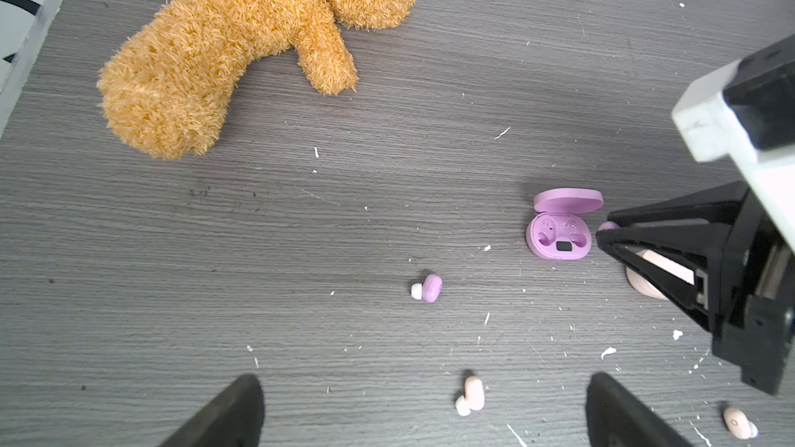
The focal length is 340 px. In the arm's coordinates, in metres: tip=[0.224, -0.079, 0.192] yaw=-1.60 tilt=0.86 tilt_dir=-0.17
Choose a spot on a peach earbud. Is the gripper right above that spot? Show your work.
Peach earbud: at (472, 393)
Going straight down, the gripper lands at: (379, 366)
Gap right in the image ≈ 0.071 m
Gap up in the image ≈ -0.018 m
Image right, in the arm's axes = (cos(yaw), sin(yaw)) = (cos(-1.60), sin(-1.60)) = (-0.029, -1.000)
Image up, in the arm's axes = (-sin(yaw), cos(yaw)) = (1.000, -0.029)
Move = gap right × image right + gap up × image up = 0.071 × (-0.029, -1.000) + (-0.018) × (1.000, -0.029) = (-0.020, -0.070) m
Goal = tip + move = (0.224, -0.079) + (-0.020, -0.070) = (0.204, -0.149) m
Length of the move = √((-0.020)² + (-0.070)²) = 0.073 m
Lined up (within 0.02 m)? 0.073 ≥ 0.02, so no
